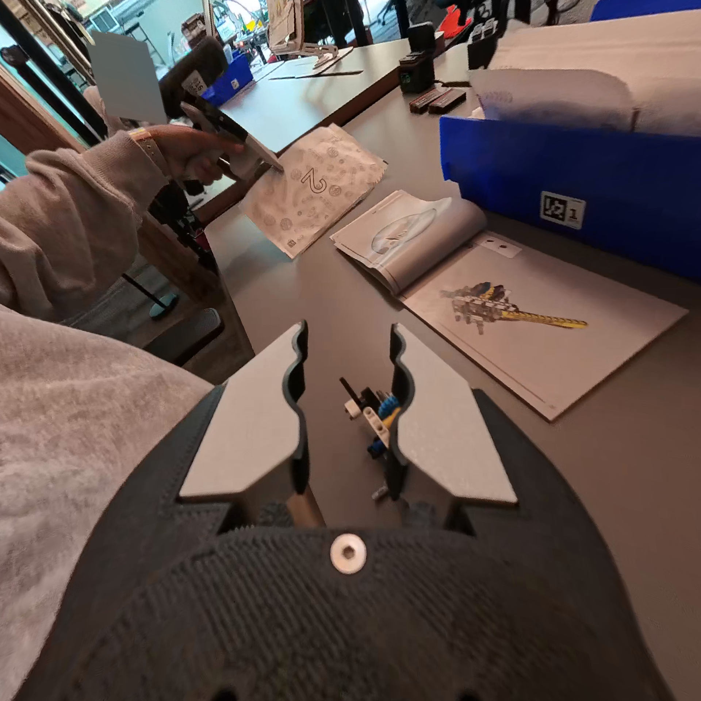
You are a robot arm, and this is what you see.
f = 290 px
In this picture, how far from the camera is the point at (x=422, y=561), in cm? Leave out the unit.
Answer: 4.9
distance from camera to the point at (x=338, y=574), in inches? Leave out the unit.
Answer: 1.9
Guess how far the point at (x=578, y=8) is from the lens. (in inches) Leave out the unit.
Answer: 87.4
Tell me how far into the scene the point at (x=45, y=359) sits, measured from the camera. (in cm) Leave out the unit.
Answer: 24.9
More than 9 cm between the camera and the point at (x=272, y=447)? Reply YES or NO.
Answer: NO
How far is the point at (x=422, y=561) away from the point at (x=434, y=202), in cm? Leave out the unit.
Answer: 41.3
